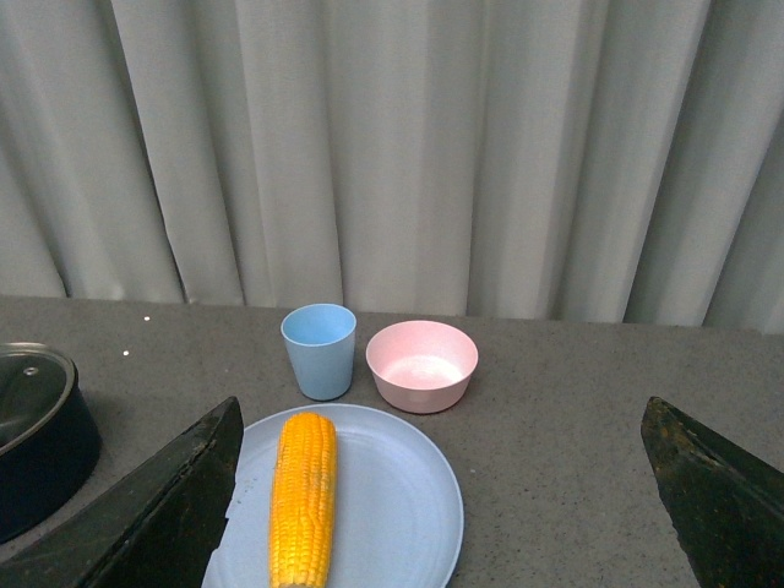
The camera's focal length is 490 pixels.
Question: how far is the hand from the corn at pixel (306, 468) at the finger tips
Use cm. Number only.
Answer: 32

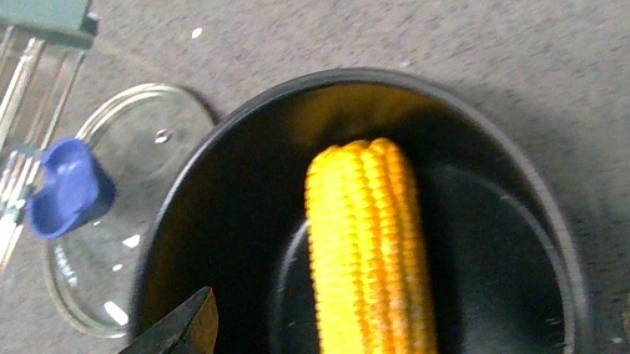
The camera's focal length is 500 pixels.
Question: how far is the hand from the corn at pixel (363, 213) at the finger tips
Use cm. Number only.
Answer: 10

